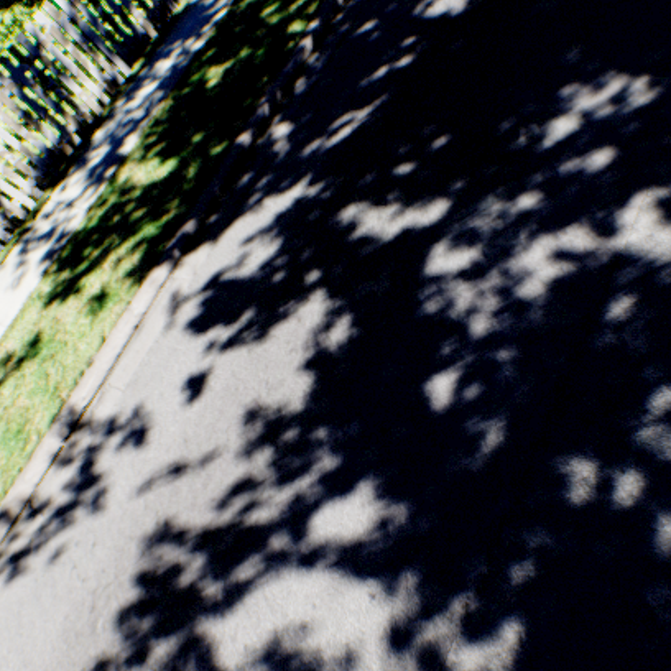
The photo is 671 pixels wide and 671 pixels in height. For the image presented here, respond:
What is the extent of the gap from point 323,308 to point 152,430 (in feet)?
6.45

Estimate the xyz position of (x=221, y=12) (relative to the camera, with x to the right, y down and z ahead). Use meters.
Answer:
(-1.56, -4.60, 8.28)

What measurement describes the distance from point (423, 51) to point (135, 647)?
6059 mm

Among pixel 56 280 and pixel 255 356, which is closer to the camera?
pixel 255 356

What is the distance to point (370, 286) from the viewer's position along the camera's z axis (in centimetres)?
452

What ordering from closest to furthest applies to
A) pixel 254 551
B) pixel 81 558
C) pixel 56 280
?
pixel 254 551, pixel 81 558, pixel 56 280

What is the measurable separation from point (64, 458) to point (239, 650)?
115 inches

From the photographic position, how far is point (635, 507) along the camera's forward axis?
8.93ft

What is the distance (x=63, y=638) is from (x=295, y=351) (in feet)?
9.84

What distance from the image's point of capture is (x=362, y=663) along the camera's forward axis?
3110mm

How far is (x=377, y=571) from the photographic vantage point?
3335 millimetres

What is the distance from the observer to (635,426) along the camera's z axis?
2.92m

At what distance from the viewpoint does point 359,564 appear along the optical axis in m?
3.42

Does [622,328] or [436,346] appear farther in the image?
[436,346]

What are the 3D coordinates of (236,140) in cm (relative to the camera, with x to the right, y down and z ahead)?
(-109, -220, 646)

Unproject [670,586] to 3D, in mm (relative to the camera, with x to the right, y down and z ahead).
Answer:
(1764, 1323, 2466)

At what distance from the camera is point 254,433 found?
4426 mm

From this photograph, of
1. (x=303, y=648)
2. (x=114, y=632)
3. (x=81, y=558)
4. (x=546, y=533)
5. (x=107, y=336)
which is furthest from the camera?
(x=107, y=336)

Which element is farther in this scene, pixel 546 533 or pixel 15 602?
pixel 15 602

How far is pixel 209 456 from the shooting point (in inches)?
179

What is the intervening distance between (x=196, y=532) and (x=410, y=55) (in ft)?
16.8

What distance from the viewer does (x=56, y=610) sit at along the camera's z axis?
182 inches

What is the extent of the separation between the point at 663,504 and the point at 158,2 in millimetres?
9799
